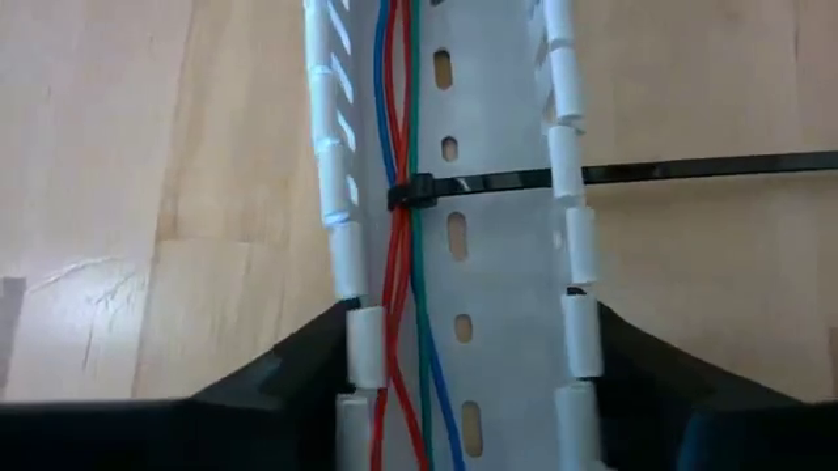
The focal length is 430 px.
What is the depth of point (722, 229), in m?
0.098
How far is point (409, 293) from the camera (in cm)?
10.8
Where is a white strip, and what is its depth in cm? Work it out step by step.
Pixel: (364, 319)
Opposite edges: (365, 308), (367, 388)
Span in the image = √((367 - 365)² + (388 - 308)²) = 80 px
True span ≈ 1.6 cm
Distance = focal length · true span / span in the image = 430 · 1.6 / 80 = 8.6 cm
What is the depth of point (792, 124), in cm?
9.6
